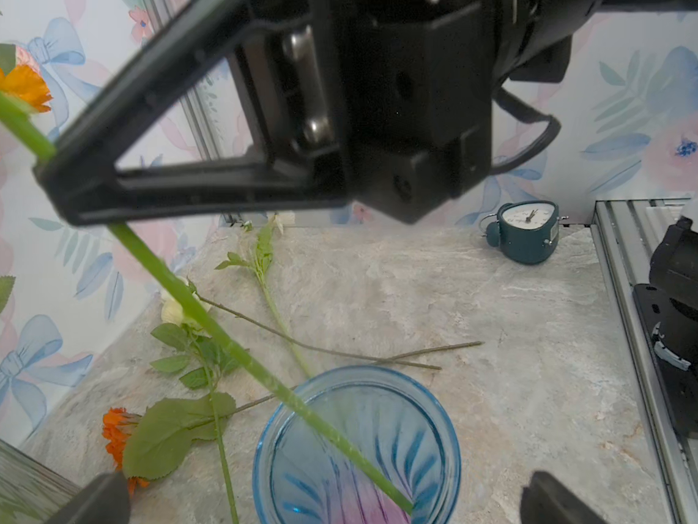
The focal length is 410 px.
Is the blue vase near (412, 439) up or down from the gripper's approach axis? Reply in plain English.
Move the gripper down.
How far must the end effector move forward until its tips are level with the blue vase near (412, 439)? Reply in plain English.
92mm.
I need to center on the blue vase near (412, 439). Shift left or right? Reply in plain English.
Right.
